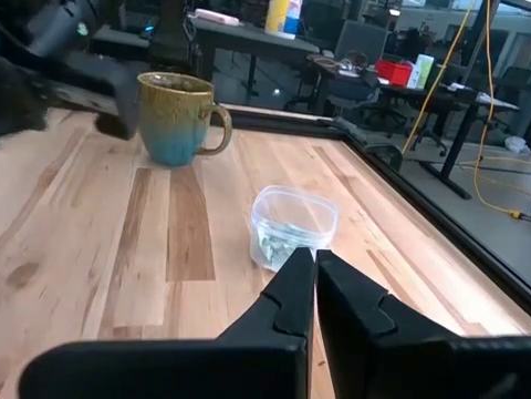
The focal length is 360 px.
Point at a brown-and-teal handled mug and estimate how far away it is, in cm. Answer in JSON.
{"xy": [178, 105], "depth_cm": 44.9}
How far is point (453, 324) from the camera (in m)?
0.339
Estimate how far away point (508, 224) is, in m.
2.714
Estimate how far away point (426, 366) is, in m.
0.041
